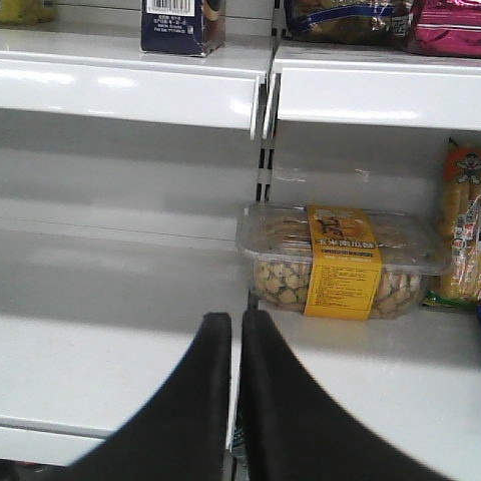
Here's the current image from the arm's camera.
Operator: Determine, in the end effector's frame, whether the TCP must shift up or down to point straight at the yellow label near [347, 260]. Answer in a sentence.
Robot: In the gripper frame, the vertical direction toward the yellow label near [347, 260] is down.
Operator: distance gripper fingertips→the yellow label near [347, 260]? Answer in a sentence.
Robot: From the fingertips, the distance to the yellow label near [347, 260] comes to 0.42 m.
